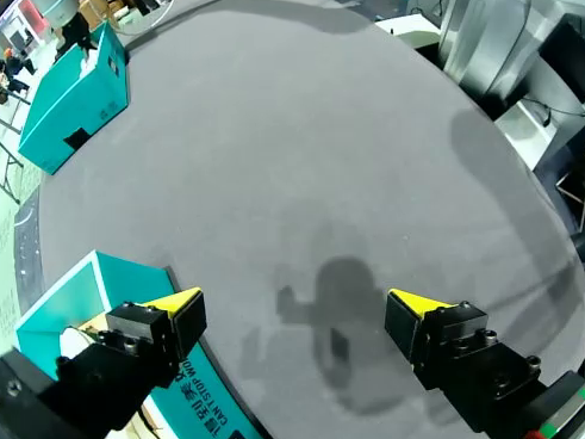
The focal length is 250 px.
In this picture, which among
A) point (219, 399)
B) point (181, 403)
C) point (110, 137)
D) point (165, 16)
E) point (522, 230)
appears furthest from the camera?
point (165, 16)

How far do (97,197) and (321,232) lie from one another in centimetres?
42.7

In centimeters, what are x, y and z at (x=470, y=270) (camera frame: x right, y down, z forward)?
(24.5, 7.5, 28.3)

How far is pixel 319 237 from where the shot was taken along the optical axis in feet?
1.05

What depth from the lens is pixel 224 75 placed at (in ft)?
1.42

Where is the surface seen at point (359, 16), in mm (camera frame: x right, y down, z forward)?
(160, -507, 464)

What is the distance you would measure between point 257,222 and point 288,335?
6.02 inches

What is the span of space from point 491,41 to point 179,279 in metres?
0.92

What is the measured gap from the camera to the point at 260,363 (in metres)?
0.28

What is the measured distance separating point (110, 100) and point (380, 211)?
583mm

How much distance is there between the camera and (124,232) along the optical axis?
35.4 centimetres

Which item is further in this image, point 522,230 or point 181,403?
point 522,230

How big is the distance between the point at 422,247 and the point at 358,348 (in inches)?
6.12

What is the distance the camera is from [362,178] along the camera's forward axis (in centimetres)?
33.9

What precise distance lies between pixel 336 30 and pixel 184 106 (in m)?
0.38

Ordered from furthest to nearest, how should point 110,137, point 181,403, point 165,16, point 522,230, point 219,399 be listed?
point 165,16, point 110,137, point 522,230, point 219,399, point 181,403

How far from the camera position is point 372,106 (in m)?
0.37

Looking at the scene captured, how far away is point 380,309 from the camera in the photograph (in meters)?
0.29

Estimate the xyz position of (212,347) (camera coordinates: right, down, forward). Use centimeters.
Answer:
(-10.7, 17.0, 29.2)

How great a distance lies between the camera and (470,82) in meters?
0.58

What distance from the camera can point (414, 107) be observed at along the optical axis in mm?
365

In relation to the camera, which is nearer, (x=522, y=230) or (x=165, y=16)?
(x=522, y=230)

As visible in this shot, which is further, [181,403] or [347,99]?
[347,99]
